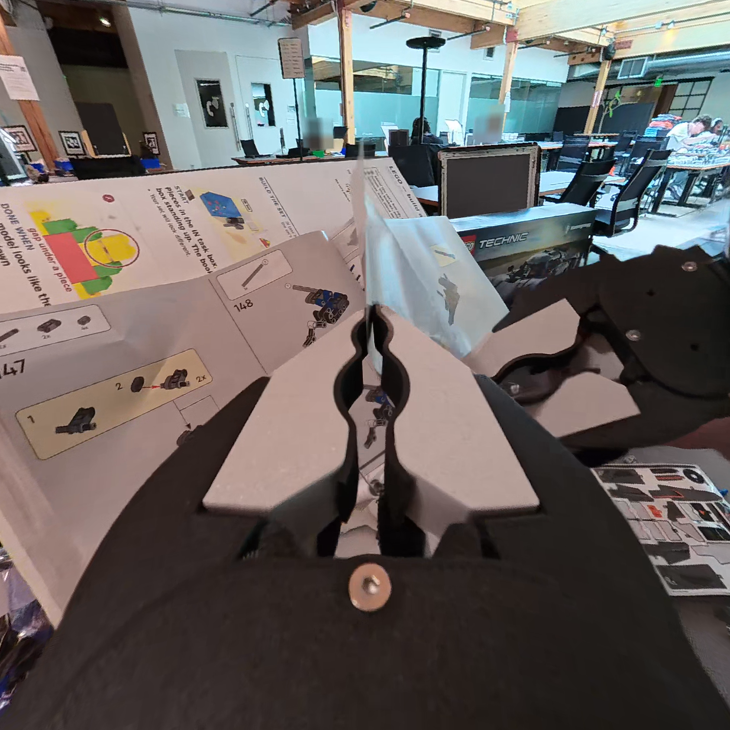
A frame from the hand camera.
**Relative to the camera, is the point at (677,150) farther off than the point at (392,385)?
a. Yes
b. No**
a.

**How far back from the lens is the point at (543,363)?
a. 6.8 centimeters
b. 11.1 centimeters
c. 18.2 centimeters
d. 4.1 centimeters**
c.

**Say the depth of the point at (16,462).
a. 18.0 centimeters
b. 4.6 centimeters
c. 35.7 centimeters
d. 9.1 centimeters**
a.

